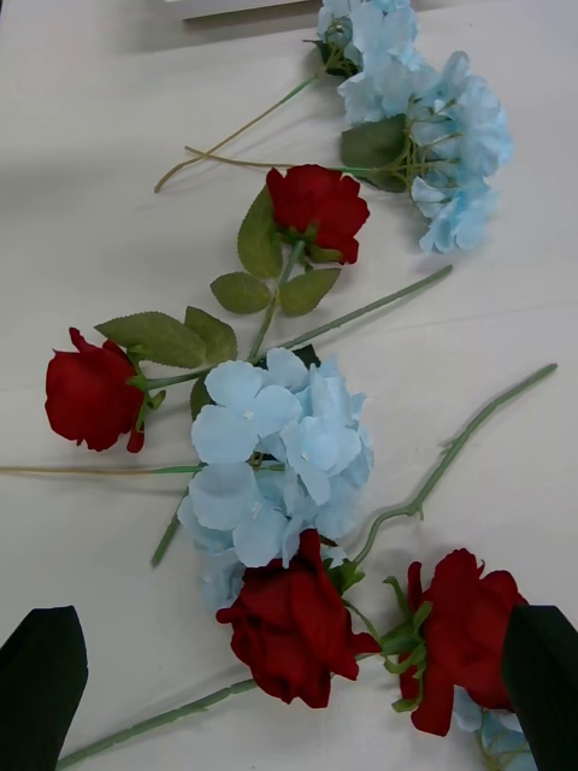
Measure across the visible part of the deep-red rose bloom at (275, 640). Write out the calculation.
Physical size ≈ 6.6 cm
Opposite edges: (239, 660), (342, 604)
Apparent size = sqrt((342 - 239)^2 + (660 - 604)^2) = 117 px
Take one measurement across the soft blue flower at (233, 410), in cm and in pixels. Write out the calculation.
Physical size ≈ 4.5 cm
Opposite edges: (206, 378), (258, 440)
Apparent size = sqrt((258 - 206)^2 + (440 - 378)^2) = 81 px
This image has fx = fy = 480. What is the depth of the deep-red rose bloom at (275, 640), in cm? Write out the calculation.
Depth = focal length * physical size / apparent size = 480 * 6.6 / 117 = 27.1 cm
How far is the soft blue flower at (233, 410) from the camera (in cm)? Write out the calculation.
Depth = focal length * physical size / apparent size = 480 * 4.5 / 81 = 26.7 cm
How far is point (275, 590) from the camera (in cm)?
25.8
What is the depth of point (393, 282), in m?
0.410
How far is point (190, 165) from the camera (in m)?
0.479
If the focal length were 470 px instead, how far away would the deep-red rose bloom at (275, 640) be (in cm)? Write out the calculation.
Depth = focal length * physical size / apparent size = 470 * 6.6 / 117 = 26.5 cm
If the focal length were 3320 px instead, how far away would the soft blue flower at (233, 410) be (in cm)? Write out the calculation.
Depth = focal length * physical size / apparent size = 3320 * 4.5 / 81 = 184.4 cm
